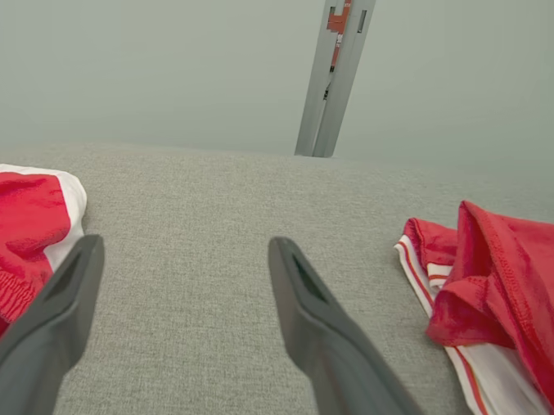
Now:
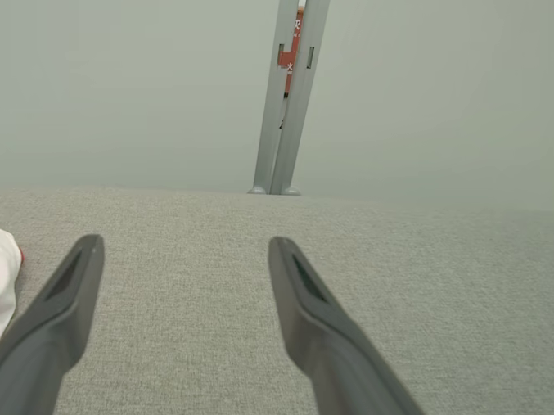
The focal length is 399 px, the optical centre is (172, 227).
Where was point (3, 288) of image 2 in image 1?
[74, 222]
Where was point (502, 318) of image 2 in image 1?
out of view
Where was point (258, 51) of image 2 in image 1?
[310, 13]
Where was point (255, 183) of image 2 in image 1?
[298, 151]
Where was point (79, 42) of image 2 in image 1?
[129, 3]
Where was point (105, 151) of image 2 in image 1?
[150, 115]
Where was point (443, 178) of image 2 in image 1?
[495, 152]
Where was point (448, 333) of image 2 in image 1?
hidden
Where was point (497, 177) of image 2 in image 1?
[552, 152]
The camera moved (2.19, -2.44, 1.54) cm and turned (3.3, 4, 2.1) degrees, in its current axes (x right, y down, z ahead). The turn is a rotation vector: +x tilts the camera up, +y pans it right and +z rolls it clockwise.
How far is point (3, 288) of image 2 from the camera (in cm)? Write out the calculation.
In image 1: (74, 222)
Lens distortion: small
With the camera's turn undone = (74, 222) rotated by (-3.3, -4, -2.1) degrees = (44, 249)
Disparity in x = 44 - 3 = 41 px
Pixels from centre = 44 - 172 = -128 px
Depth = (focal length · move right - pixels from centre · move ahead) / disparity = (399 · 2.19 - (-128) · 1.54) / 41 = (873.81 - (-197.12)) / 41 = 1070.93 / 41 = 26.1 cm
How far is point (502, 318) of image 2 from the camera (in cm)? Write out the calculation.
In image 1: out of view, so can't triangulate
Depth by eye ≈ 28.1 cm
